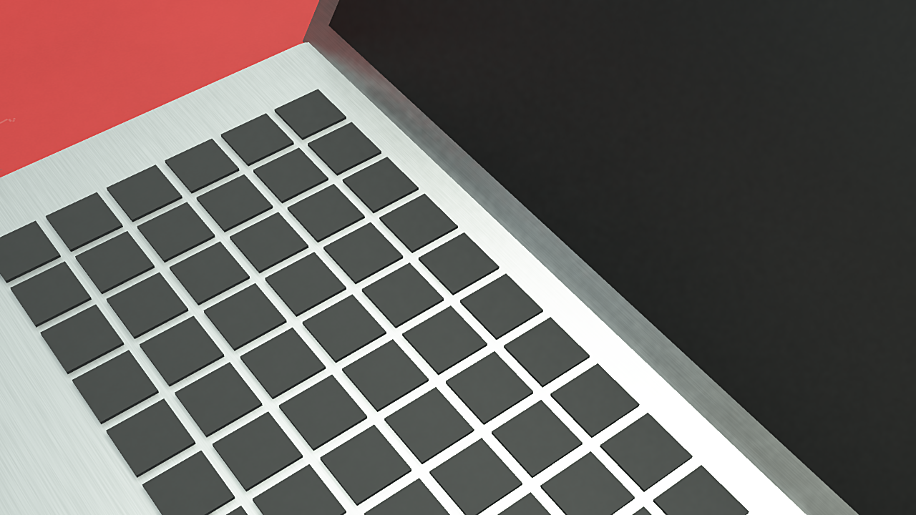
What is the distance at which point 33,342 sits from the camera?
322 mm

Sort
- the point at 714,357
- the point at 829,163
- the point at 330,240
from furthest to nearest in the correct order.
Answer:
the point at 330,240 > the point at 714,357 > the point at 829,163

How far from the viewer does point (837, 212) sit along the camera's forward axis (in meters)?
0.28

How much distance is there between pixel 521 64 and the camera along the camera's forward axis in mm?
343

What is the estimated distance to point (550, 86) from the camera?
336 millimetres

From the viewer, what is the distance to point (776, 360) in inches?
11.57

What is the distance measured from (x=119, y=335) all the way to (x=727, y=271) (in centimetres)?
15.8

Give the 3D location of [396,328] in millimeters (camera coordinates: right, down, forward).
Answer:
(-16, 19, 327)

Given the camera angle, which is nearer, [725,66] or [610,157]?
[725,66]

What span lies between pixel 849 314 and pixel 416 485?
108 millimetres

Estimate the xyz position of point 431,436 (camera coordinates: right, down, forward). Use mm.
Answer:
(-6, 44, 303)

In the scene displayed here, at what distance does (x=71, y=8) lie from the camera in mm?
434

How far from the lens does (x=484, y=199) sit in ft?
1.17

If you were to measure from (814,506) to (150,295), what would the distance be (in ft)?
0.58

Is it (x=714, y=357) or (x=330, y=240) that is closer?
(x=714, y=357)

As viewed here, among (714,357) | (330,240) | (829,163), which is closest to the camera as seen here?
(829,163)

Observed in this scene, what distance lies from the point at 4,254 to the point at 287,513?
0.12m

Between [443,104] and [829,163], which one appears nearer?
[829,163]

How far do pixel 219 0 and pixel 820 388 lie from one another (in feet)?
0.85

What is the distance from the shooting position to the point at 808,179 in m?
0.29

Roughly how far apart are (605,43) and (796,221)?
71 mm

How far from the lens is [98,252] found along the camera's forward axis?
34.2 centimetres

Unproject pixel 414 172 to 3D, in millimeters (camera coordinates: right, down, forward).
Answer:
(-13, -25, 365)
